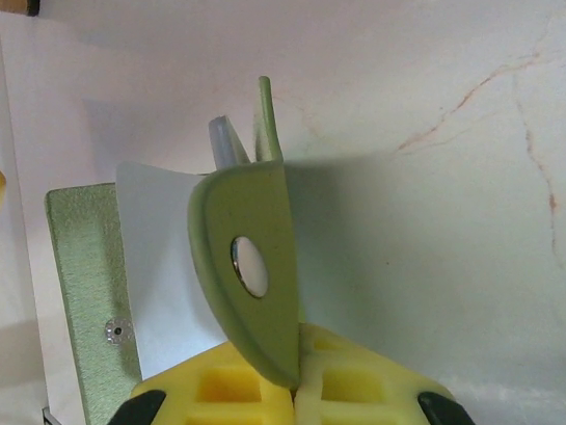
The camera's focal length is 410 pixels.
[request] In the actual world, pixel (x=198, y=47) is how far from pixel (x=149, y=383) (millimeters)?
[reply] roughly 177 millimetres
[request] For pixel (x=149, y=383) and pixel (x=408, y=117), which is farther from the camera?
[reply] Pixel (x=408, y=117), it's more distant.
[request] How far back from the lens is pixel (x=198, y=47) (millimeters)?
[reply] It's 203 millimetres away.
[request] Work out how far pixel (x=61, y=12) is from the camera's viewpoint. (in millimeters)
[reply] Roughly 369 millimetres from the viewpoint.
